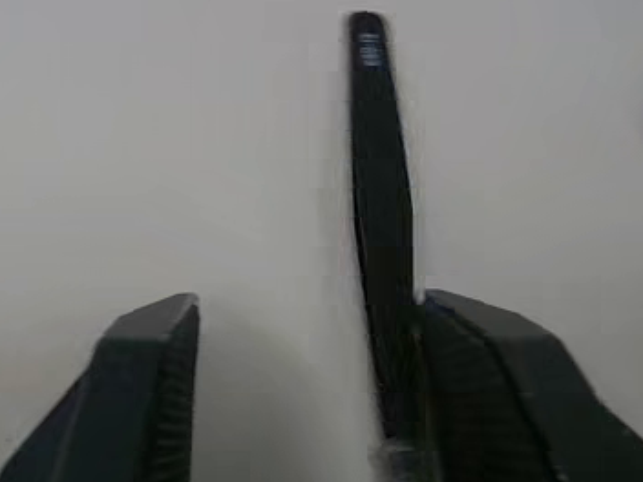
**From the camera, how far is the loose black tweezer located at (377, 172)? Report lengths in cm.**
11.7 centimeters

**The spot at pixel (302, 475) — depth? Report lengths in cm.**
9.0 centimeters

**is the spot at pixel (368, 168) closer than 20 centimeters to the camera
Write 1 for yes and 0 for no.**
1

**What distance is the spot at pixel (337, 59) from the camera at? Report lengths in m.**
0.137 meters

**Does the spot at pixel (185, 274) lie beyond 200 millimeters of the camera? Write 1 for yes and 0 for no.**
0

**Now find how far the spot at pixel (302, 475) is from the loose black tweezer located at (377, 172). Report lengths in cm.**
5.0 centimeters

